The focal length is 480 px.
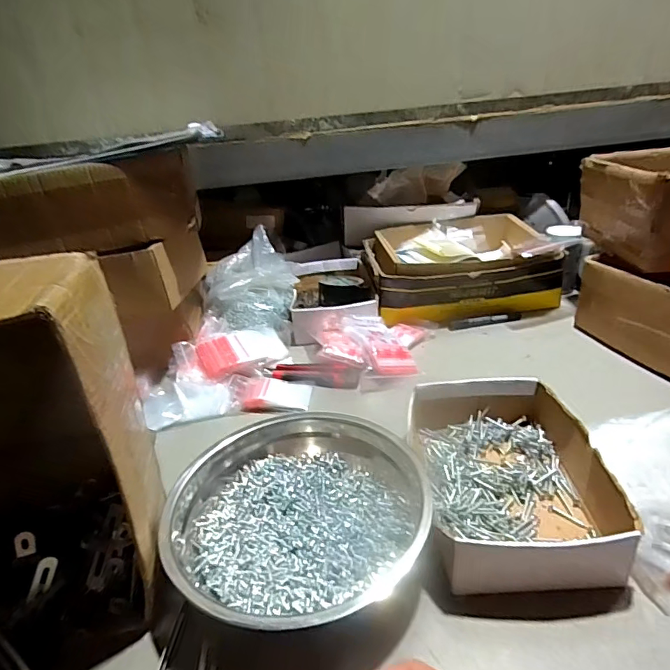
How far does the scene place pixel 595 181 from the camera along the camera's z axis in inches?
29.75

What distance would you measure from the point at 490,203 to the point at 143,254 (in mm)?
853

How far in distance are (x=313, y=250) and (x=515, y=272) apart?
1.384 ft

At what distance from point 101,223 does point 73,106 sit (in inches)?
11.37

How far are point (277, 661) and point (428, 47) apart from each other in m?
0.897

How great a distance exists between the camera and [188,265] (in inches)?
30.29

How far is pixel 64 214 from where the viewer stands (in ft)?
2.148

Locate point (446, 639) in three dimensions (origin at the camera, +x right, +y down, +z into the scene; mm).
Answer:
(92, 252, 397)

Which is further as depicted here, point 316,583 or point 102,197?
point 102,197

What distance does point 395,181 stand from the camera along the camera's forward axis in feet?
3.174

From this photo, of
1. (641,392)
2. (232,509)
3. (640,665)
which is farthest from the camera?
(641,392)

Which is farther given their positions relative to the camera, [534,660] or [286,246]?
[286,246]

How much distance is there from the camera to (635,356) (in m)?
0.713

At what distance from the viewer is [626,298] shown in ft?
2.317

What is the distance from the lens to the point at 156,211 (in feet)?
2.277

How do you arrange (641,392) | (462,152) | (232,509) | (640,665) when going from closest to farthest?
(640,665), (232,509), (641,392), (462,152)

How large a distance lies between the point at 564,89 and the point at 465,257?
0.373 m

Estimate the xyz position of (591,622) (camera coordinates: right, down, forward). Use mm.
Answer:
(215, 241, 401)

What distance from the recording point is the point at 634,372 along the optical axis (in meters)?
0.694

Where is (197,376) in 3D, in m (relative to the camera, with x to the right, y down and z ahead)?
(-0.211, 0.064, 0.737)

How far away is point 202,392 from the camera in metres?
0.716

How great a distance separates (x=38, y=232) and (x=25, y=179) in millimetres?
73

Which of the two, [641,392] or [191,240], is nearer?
[641,392]
